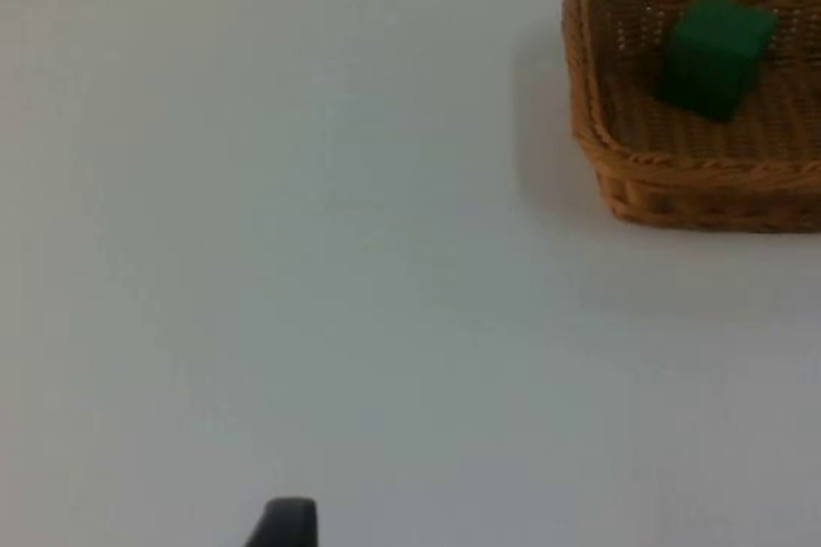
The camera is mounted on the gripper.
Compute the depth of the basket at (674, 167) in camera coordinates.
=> Looks like 18.6 inches.
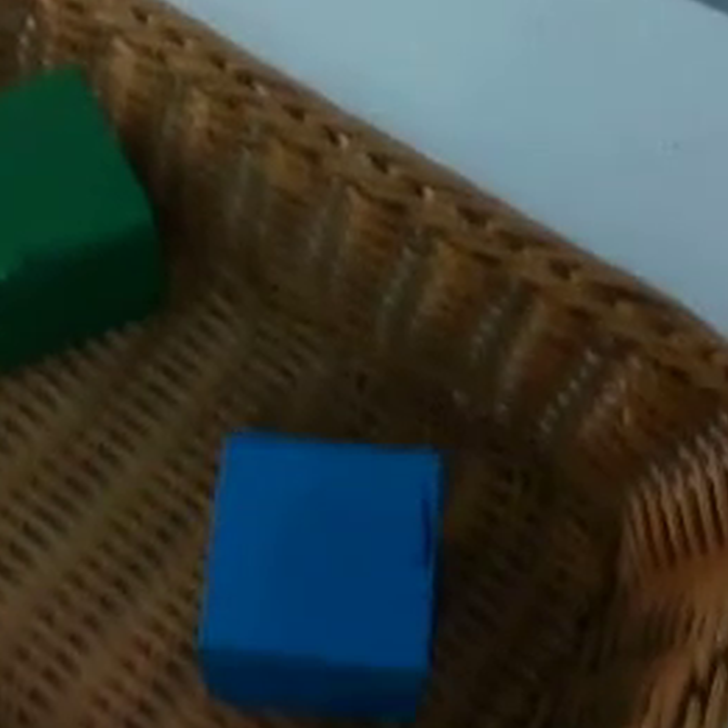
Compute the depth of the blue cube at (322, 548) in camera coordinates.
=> Looks like 14.3 inches.
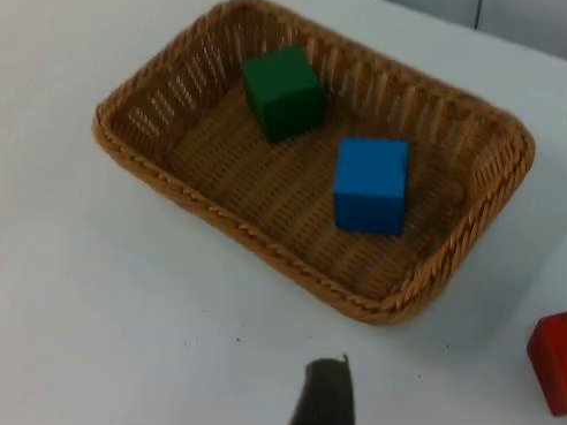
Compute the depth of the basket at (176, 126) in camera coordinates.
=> Looks like 23.2 inches.
